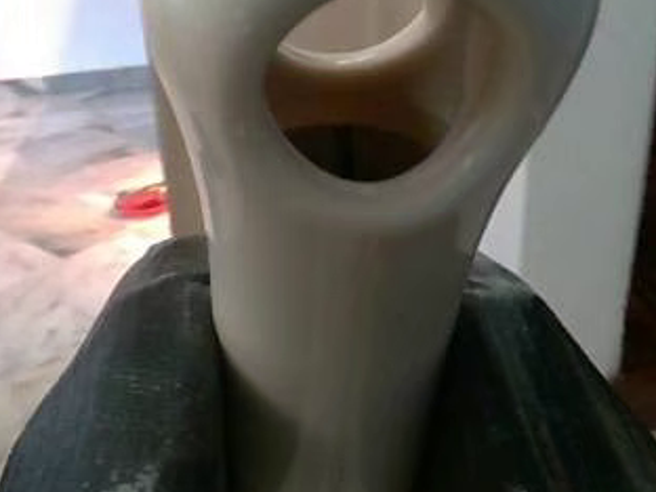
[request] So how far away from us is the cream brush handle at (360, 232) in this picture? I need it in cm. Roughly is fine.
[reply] 6 cm.
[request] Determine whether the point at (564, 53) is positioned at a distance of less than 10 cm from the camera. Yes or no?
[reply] Yes.
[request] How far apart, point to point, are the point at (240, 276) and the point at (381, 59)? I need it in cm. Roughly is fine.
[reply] 2 cm.
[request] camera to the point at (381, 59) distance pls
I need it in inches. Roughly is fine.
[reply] 3 in.
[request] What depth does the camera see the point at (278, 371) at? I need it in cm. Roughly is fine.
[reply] 7 cm.
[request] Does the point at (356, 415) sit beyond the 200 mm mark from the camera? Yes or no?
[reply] No.
